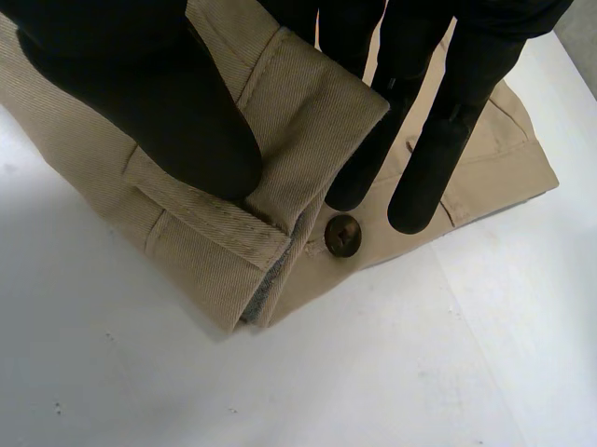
Question: Distance to the surface at (x=229, y=429) exceeds distance to the surface at (x=365, y=101) by how much? Answer in m. Just the number.
Answer: 0.031

Question: Camera-to-surface at (x=420, y=371) range? Answer in m. Just the number.
Answer: 0.177

Question: camera to the surface at (x=27, y=248) longer than camera to the surface at (x=567, y=60)?
Answer: Nope.

Question: Which is closer: the surface at (x=257, y=429), the surface at (x=516, y=256)?
Answer: surface at (x=257, y=429)

Question: Could you work out the distance between the surface at (x=365, y=101) and the surface at (x=229, y=429)? Answer in m. Just the number.
Answer: 0.115

Question: Tell me the distance between the surface at (x=257, y=429) and the surface at (x=516, y=256). Answer in m. Just the number.
Answer: 0.217

